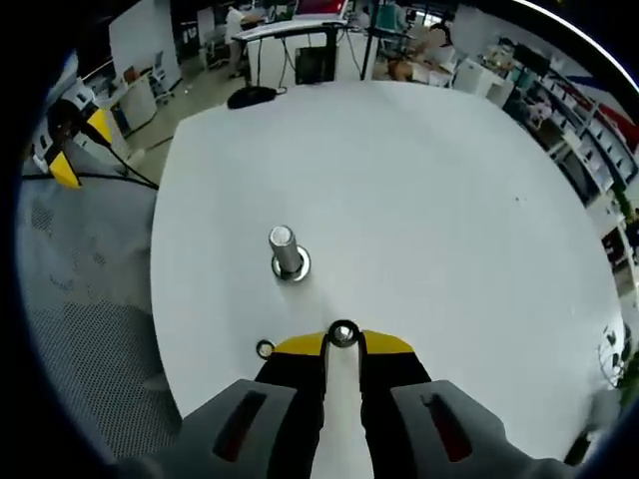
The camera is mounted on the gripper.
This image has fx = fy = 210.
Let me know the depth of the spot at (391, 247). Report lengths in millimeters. approximately 221 millimeters
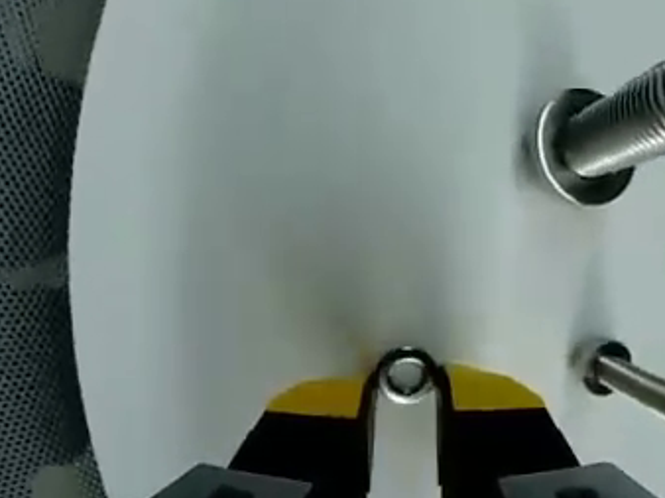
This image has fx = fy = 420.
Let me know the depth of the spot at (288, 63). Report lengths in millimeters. approximately 131 millimeters
